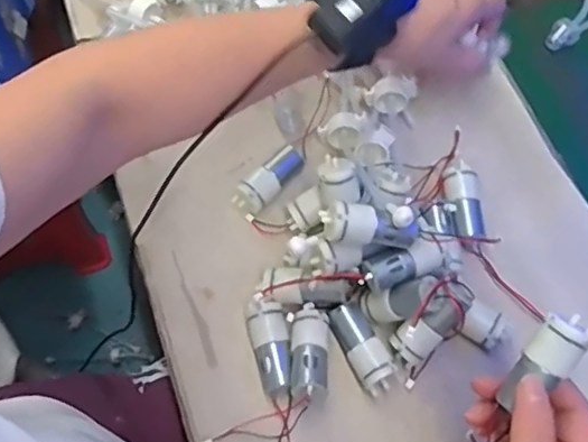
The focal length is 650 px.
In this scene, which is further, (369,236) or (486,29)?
(486,29)

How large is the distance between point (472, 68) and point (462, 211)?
0.108 m

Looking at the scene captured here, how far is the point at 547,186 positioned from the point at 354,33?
0.219m

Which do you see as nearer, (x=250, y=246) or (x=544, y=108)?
(x=250, y=246)

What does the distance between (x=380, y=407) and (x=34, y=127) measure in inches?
11.51

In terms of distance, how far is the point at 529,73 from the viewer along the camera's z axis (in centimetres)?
62.4

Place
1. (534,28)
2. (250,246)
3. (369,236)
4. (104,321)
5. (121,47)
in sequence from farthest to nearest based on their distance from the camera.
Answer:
(104,321) > (534,28) > (250,246) > (369,236) > (121,47)

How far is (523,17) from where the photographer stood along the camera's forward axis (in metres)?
0.622

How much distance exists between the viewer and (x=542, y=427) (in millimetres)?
332

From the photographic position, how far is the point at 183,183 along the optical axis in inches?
19.88

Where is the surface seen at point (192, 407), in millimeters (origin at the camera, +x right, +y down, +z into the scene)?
(-70, 128, 445)

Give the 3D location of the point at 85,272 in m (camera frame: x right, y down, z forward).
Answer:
(-0.393, 0.096, 1.215)

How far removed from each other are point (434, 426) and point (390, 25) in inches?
10.68

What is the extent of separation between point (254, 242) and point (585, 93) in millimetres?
347

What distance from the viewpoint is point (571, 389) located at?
0.372 m

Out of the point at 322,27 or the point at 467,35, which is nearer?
the point at 322,27

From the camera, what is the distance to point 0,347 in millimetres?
773

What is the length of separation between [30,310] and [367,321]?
0.884 meters

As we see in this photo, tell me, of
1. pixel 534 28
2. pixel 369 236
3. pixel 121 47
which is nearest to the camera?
pixel 121 47

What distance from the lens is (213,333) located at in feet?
1.547

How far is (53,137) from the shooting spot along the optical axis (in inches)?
12.68

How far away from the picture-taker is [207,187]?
19.91 inches

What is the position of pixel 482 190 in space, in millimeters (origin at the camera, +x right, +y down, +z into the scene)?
(151, -25, 522)
